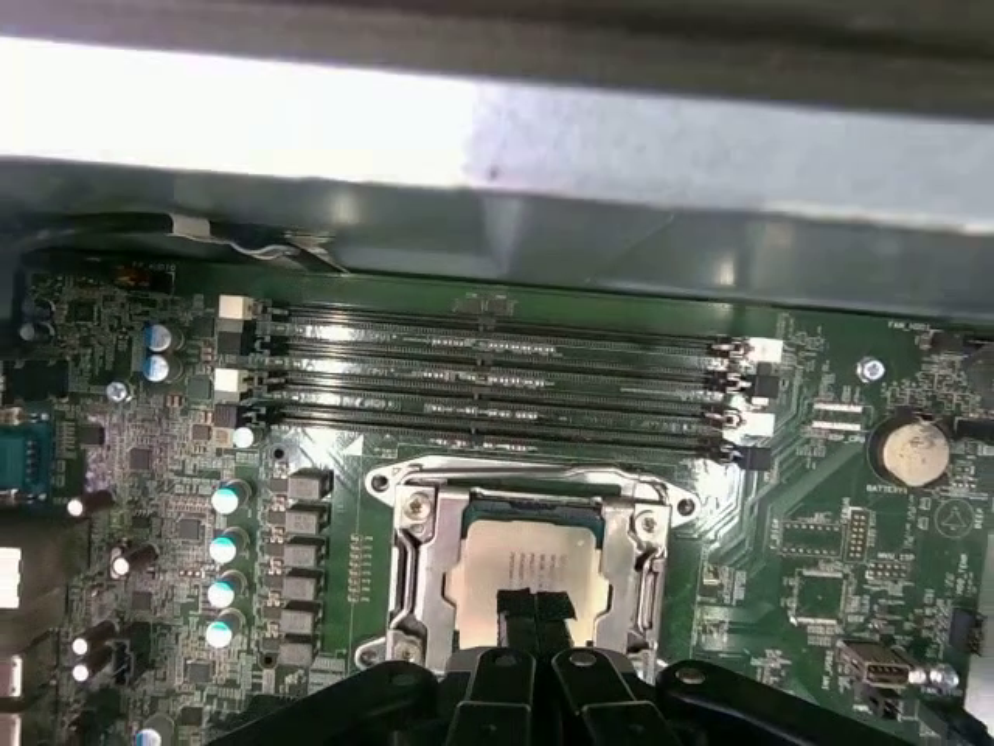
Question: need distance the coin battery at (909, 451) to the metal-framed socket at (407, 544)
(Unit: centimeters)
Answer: 15.6 centimeters

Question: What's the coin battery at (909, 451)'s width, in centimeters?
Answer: 2.2 centimeters

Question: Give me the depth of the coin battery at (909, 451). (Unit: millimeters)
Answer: 185 millimeters

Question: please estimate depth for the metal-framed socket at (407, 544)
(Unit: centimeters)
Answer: 18.8 centimeters

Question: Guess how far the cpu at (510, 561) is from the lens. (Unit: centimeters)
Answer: 18.5 centimeters

